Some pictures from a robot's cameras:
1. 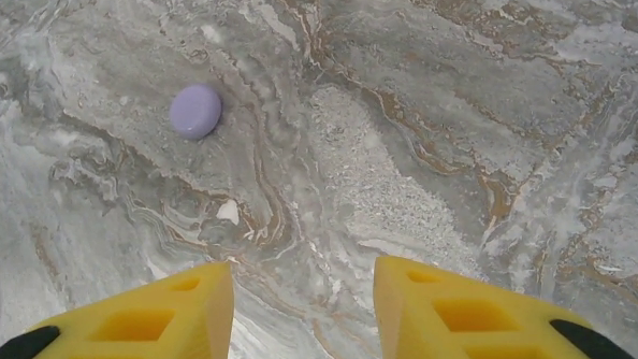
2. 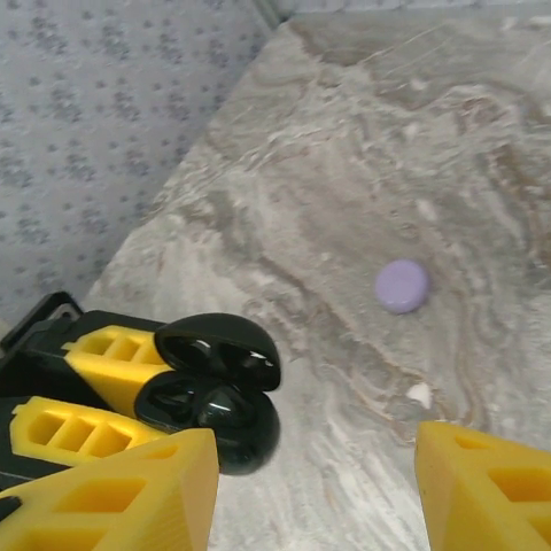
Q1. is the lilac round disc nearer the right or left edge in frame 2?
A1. right

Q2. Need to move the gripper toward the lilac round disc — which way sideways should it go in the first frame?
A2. left

